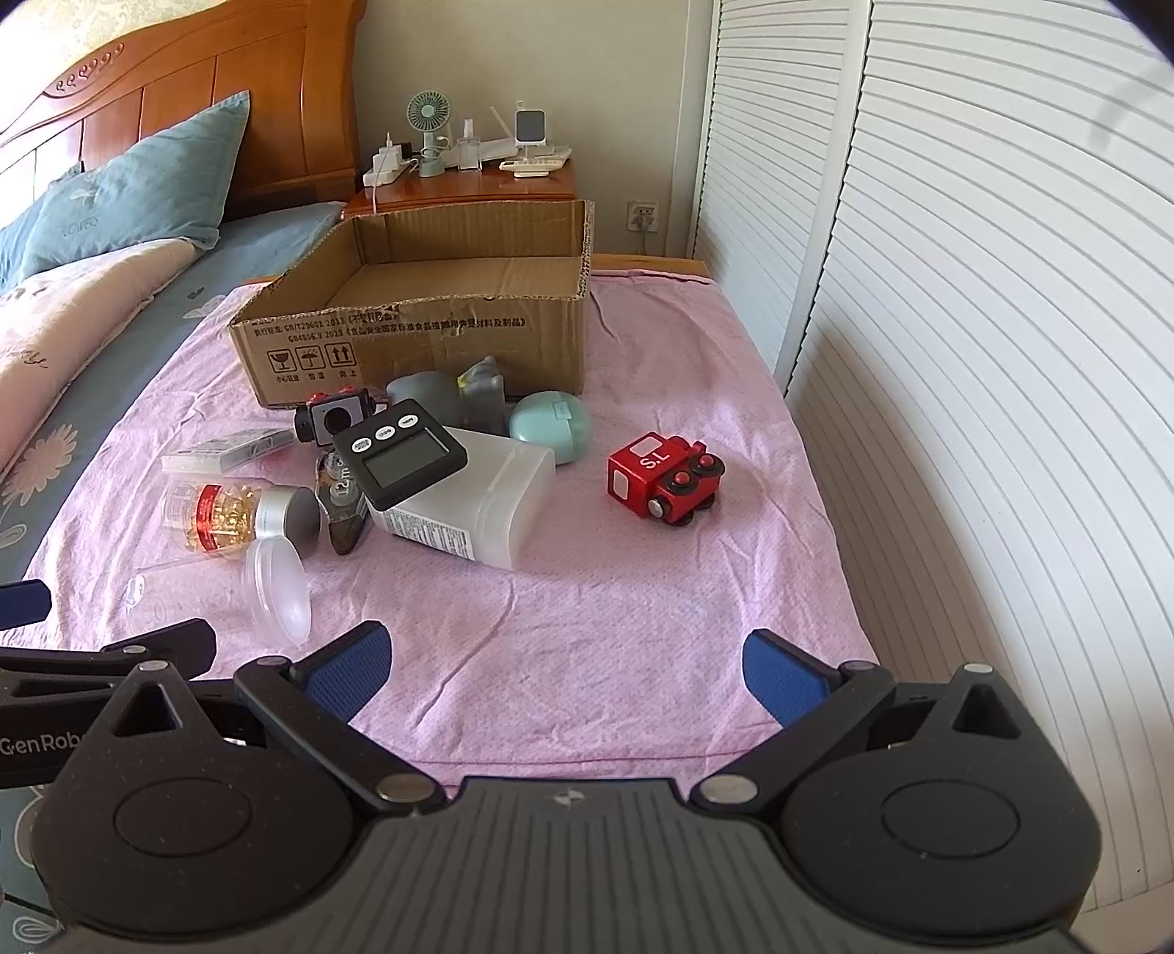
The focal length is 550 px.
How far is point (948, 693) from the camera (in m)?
0.07
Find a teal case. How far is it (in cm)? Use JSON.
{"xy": [551, 426], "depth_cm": 32.4}
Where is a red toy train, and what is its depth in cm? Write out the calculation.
Pixel: (665, 478)
Opposite edges: (608, 462), (716, 492)
Apparent span = √((716 − 608)² + (492 − 462)²) = 112 px
Physical span ≈ 6.3 cm
Depth = focal length × physical span / apparent span = 550 × 6.3 / 112 = 30.9 cm
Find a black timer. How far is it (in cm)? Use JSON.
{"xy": [400, 456], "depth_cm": 26.1}
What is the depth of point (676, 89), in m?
1.07
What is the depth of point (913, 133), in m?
0.36
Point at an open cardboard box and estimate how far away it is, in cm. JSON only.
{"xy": [426, 335], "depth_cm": 33.1}
